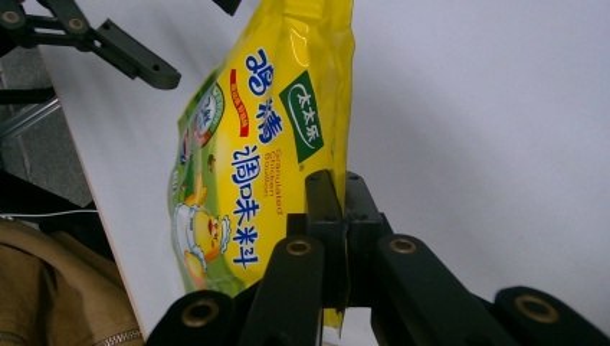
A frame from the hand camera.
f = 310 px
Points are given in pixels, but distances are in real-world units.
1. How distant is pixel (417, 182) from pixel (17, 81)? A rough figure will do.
67 in
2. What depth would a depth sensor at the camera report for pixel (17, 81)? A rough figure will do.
51 in
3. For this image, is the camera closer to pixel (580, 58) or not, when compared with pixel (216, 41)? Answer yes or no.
yes
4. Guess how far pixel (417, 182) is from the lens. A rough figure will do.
9 in
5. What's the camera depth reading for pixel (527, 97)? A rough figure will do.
9 in
